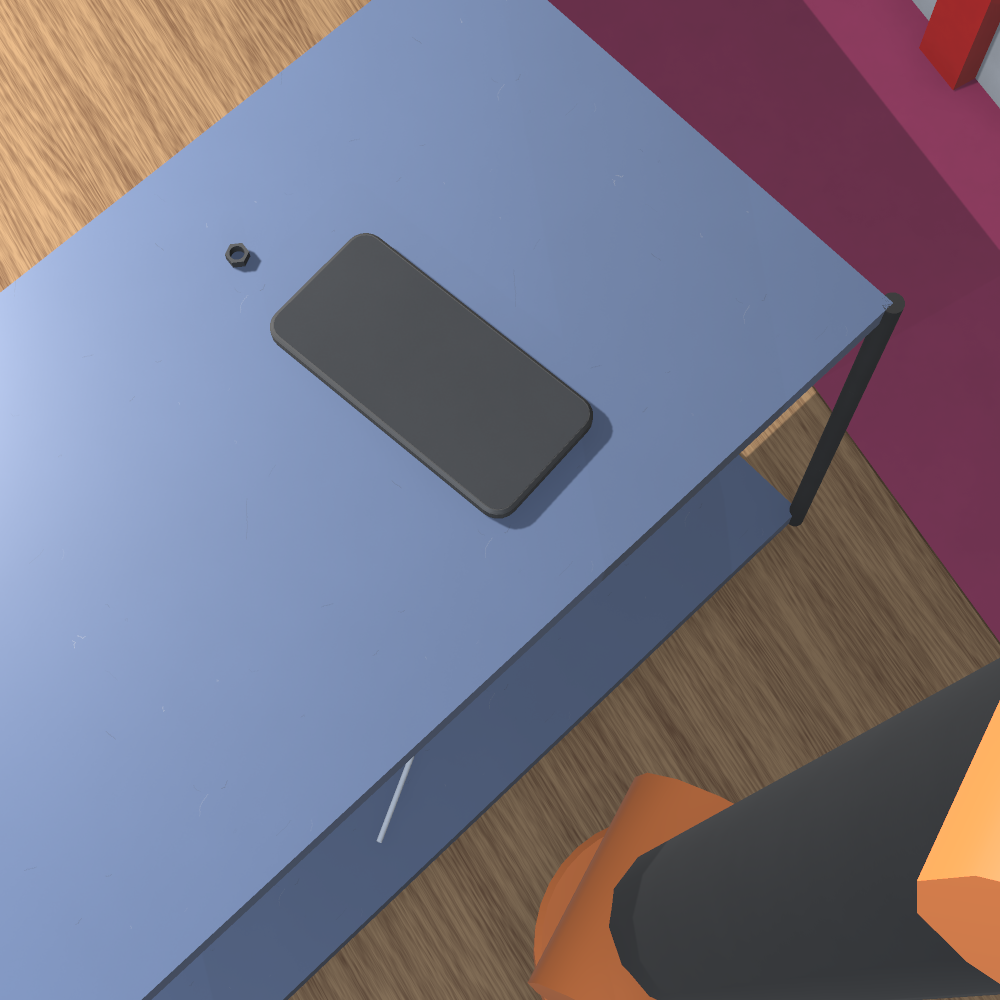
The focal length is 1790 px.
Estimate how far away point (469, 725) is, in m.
1.032
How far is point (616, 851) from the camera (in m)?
0.887
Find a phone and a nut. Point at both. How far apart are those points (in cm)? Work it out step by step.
Phone: pixel (432, 374), depth: about 79.4 cm
Nut: pixel (234, 249), depth: about 82.2 cm
Offset in the image plane: about 10.9 cm
Depth offset = 82.2 - 79.4 = 2.8 cm
Straight-line distance = sqrt(offset in the image plane^2 + depth offset^2) = sqrt(10.9^2 + 2.8^2) = 11.3 cm
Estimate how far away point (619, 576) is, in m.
1.062
